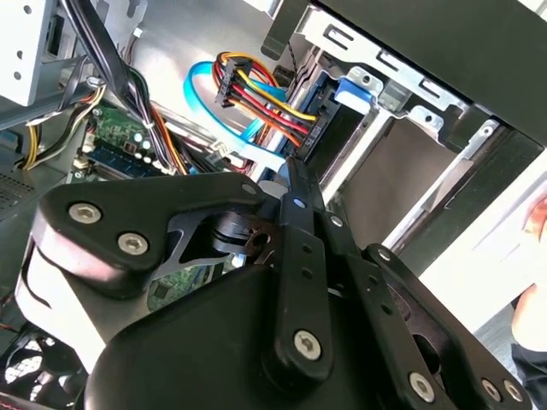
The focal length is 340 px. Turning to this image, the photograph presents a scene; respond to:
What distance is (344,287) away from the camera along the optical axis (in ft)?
0.310

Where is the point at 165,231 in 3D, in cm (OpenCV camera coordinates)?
(-2.5, 0.7, 8.0)

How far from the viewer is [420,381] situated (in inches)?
2.59

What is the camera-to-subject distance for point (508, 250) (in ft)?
1.243

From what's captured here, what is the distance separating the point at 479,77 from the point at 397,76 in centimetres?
3.2

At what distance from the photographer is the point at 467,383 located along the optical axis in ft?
0.264

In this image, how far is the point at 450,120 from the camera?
15.4 cm

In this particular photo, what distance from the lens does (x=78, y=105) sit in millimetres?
312

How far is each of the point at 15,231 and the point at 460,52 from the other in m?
0.363

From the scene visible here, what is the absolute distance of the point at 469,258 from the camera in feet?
1.269

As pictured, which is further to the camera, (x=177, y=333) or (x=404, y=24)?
(x=404, y=24)

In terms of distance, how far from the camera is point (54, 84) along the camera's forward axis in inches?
9.40

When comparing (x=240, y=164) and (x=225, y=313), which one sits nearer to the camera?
(x=225, y=313)

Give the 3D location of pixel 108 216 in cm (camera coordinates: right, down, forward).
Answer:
(-3.7, 0.3, 7.6)

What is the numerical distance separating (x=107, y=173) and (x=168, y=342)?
0.310 meters

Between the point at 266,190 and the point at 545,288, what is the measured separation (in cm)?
42.3
